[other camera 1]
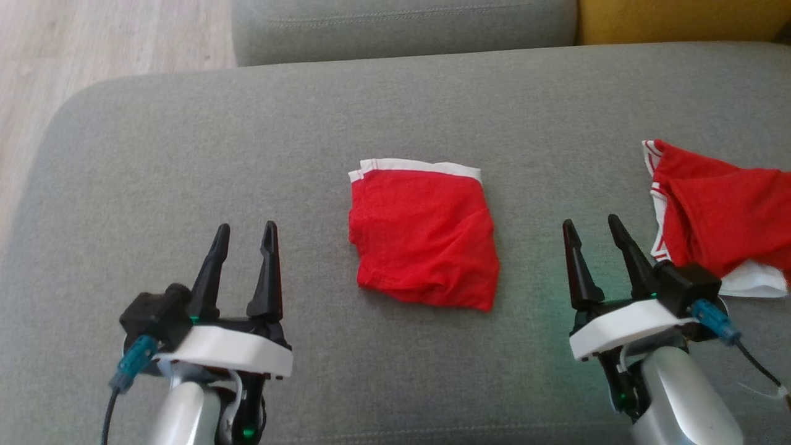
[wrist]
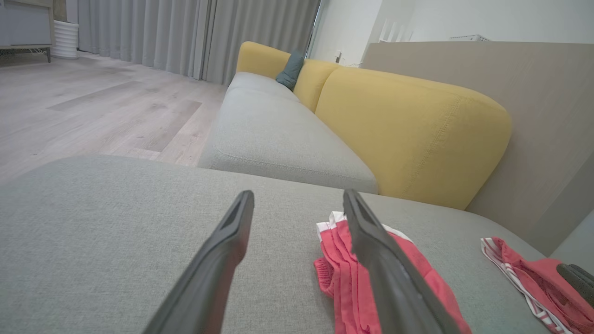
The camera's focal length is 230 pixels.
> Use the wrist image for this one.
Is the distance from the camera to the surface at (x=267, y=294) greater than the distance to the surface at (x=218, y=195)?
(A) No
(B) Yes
A
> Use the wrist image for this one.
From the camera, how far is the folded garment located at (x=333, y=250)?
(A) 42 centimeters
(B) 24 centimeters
B
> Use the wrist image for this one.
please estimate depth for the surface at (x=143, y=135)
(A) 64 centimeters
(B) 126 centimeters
B
